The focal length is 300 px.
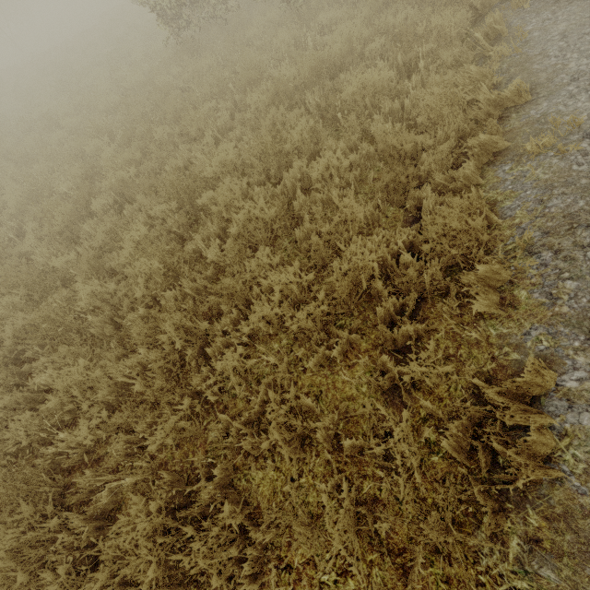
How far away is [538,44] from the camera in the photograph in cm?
384

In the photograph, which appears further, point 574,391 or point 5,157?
point 5,157

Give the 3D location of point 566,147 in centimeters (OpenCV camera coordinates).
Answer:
(249, -135, 270)

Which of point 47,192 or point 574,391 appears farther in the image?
point 47,192

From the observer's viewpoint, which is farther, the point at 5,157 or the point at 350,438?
the point at 5,157

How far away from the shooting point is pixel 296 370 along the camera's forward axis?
122 inches

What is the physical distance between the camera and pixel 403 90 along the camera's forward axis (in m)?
4.57

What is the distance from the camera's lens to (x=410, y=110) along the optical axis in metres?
4.39

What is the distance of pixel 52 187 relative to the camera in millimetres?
6926

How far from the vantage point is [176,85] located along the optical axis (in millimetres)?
8102

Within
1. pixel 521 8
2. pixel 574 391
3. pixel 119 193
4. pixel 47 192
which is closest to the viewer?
pixel 574 391

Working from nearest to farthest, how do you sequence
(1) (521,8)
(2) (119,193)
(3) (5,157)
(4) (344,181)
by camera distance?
(4) (344,181) < (1) (521,8) < (2) (119,193) < (3) (5,157)

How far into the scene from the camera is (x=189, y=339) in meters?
3.39

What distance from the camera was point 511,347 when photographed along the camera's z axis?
7.84 ft

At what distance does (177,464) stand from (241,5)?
13.6 metres

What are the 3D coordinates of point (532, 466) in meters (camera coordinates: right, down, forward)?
(1.43, 1.03, 1.78)

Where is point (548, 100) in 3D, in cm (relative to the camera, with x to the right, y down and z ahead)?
(284, -218, 330)

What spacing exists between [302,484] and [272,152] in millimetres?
4312

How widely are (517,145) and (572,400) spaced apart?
9.03 ft

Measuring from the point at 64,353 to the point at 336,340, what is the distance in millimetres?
3352

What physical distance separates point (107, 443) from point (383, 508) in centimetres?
301

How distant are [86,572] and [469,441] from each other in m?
3.40

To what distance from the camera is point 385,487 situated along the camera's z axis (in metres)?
2.22
